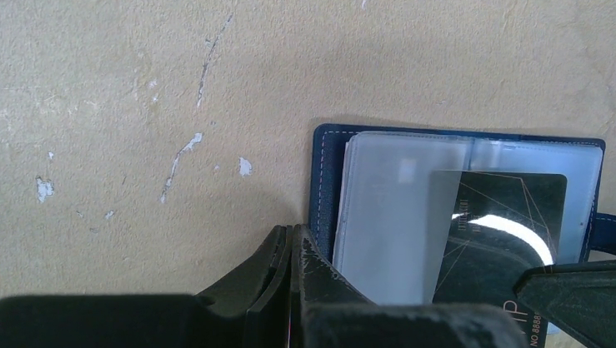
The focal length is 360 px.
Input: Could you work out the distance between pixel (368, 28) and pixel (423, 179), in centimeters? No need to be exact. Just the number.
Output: 7
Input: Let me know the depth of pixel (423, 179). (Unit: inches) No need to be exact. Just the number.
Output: 6
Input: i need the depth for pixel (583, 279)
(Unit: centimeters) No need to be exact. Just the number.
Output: 14
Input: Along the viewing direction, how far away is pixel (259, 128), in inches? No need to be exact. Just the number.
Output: 6
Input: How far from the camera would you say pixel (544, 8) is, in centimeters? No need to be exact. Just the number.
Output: 16
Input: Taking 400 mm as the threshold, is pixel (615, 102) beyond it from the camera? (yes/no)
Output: no
